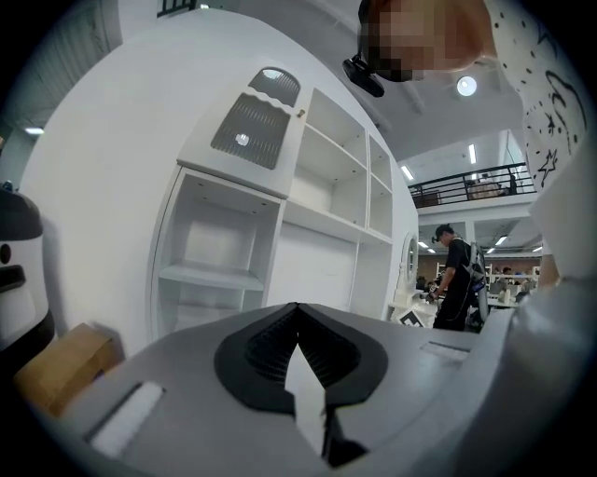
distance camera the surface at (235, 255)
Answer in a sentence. That's 52.9 cm.
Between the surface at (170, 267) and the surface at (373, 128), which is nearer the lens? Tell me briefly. The surface at (170, 267).
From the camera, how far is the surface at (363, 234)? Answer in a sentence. The depth is 62.5 cm.
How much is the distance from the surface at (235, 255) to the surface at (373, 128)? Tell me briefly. Around 191.1 cm.
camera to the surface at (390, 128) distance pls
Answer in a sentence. The surface at (390, 128) sits about 342.7 cm away.
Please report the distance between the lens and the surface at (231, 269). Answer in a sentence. It's roughly 48.2 cm from the lens.
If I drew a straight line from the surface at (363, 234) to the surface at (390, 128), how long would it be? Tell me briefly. Around 524.6 cm, point to point.
